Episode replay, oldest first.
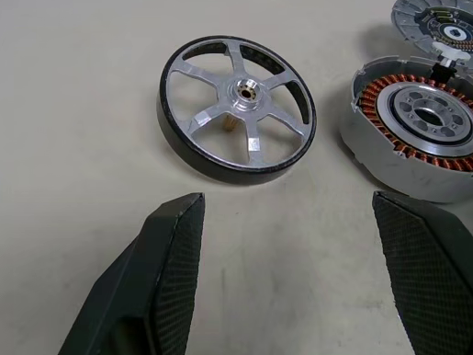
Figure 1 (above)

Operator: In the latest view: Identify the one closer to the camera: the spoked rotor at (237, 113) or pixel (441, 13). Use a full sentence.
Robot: Looking at the spoked rotor at (237, 113) and pixel (441, 13), the camera sits closer to the spoked rotor at (237, 113).
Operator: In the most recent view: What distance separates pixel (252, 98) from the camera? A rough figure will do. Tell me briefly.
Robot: Looking through the camera, pixel (252, 98) is about 169 millimetres away.
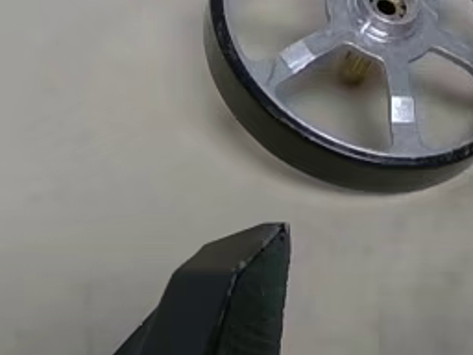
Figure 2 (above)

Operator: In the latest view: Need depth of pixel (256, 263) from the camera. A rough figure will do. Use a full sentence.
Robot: From where the picture was taken, pixel (256, 263) is about 83 millimetres away.
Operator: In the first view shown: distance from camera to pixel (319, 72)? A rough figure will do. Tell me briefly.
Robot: Pixel (319, 72) sits 221 millimetres from the camera.
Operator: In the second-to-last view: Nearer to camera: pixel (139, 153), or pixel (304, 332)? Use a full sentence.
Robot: Of pixel (139, 153) and pixel (304, 332), the camera is closer to pixel (304, 332).
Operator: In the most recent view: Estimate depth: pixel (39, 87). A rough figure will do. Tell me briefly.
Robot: Pixel (39, 87) lies at roughly 177 millimetres from the camera.
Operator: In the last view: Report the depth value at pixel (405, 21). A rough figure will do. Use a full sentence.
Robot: The estimated depth of pixel (405, 21) from the camera is 165 millimetres.
